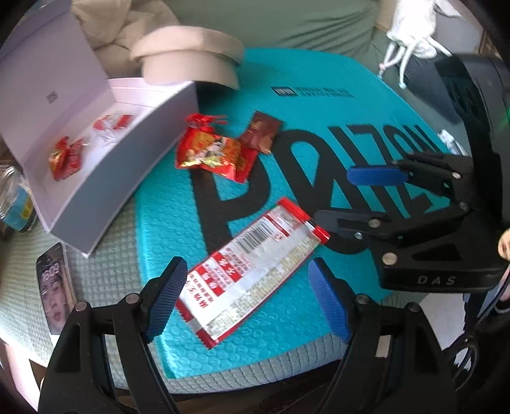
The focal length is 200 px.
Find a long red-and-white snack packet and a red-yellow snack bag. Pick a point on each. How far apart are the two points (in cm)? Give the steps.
Long red-and-white snack packet: pixel (252, 271), depth ≈ 14.2 cm
Red-yellow snack bag: pixel (217, 153), depth ≈ 18.6 cm
Gap across the image ≈ 10.6 cm
Depth gap = 18.6 - 14.2 = 4.4 cm
Straight-line distance = √(gap across the image² + depth gap²) = √(10.6² + 4.4²) = 11.5 cm
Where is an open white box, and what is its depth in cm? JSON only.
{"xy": [127, 134], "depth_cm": 14.5}
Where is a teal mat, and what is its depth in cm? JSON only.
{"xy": [319, 105], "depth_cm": 28.4}
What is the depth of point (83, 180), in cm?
11.8
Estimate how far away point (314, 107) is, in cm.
27.8
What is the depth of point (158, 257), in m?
0.150
